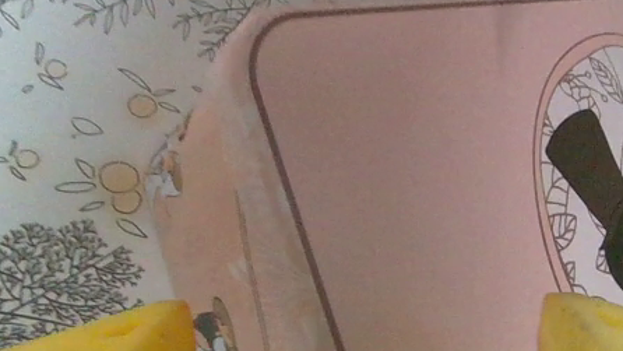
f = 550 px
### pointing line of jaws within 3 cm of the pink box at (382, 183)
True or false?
true

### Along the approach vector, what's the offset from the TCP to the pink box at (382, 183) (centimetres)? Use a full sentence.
The forward distance from the fingertips along the gripper's pointing direction to the pink box at (382, 183) is 2.2 cm.

